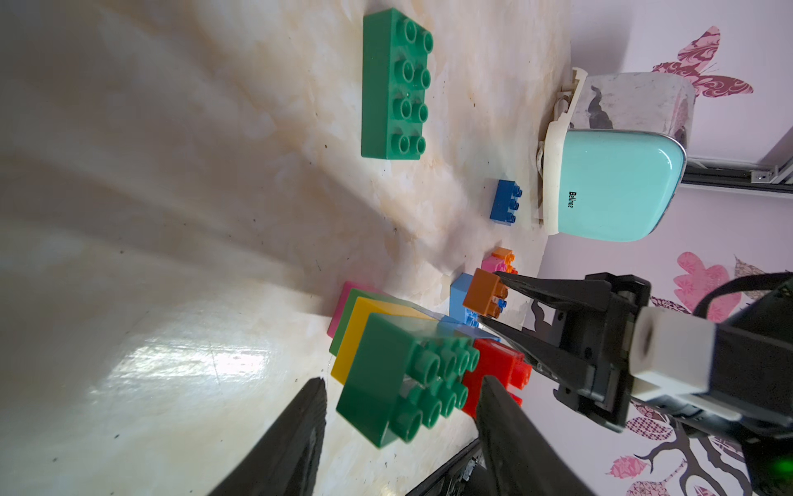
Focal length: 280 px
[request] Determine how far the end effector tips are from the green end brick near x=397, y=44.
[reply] The green end brick near x=397, y=44 is located 14.1 cm from the end effector's fingertips.
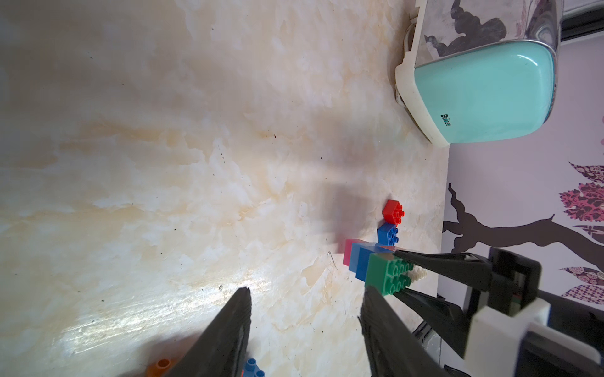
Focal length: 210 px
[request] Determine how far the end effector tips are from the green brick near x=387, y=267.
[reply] The green brick near x=387, y=267 is located 13.1 cm from the end effector's fingertips.
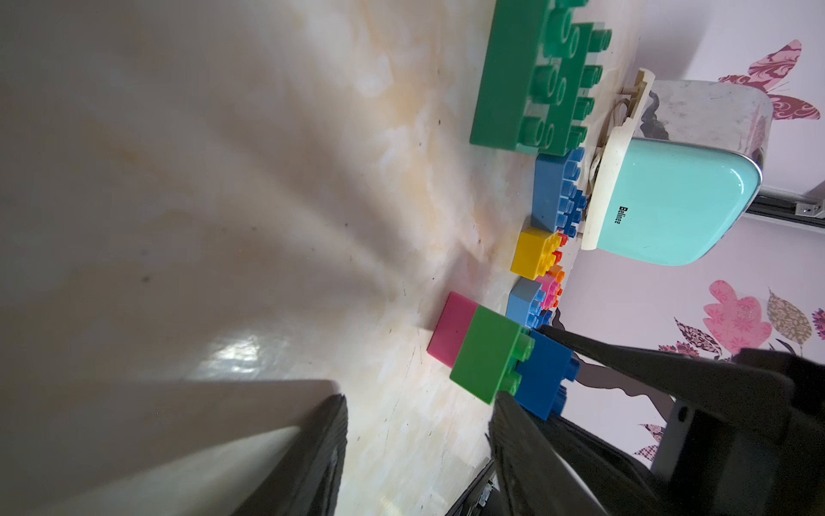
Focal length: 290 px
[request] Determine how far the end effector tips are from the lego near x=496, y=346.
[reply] The lego near x=496, y=346 is located 4.0 cm from the end effector's fingertips.
